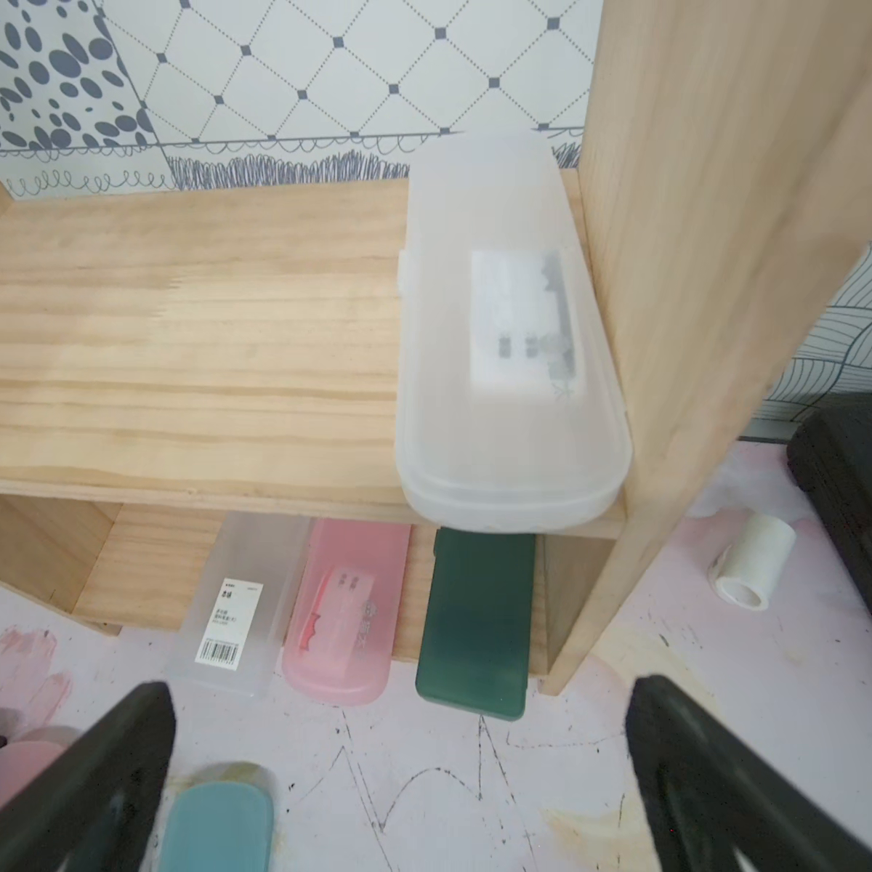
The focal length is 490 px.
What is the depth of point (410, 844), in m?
0.338
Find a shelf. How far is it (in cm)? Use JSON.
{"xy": [158, 338], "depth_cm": 23.3}
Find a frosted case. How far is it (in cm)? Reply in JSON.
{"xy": [504, 363], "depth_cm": 17.1}
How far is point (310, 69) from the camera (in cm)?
34.1
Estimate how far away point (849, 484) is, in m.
0.383
